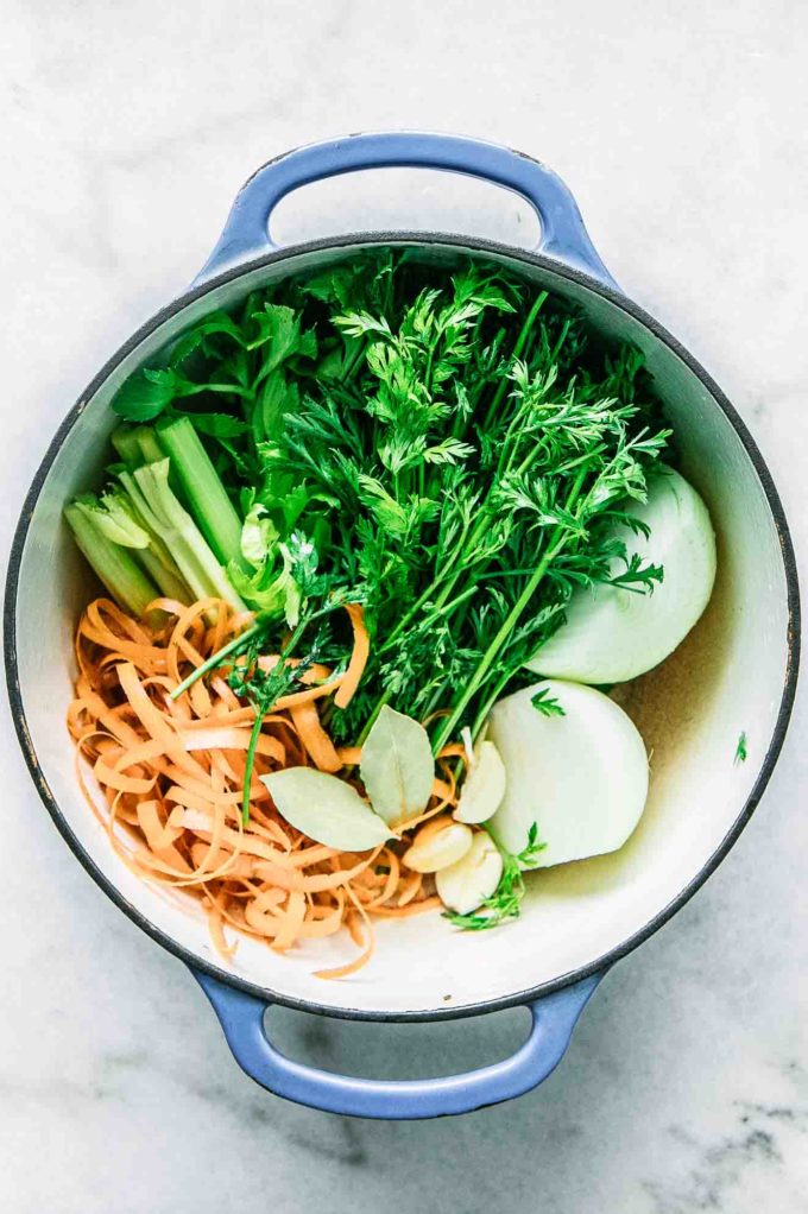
In camera coordinates, the pot handle at x=410, y=157 has a depth of 520 mm.
Looking through the camera, the peeled white onion at x=636, y=617 is about 559 mm away.
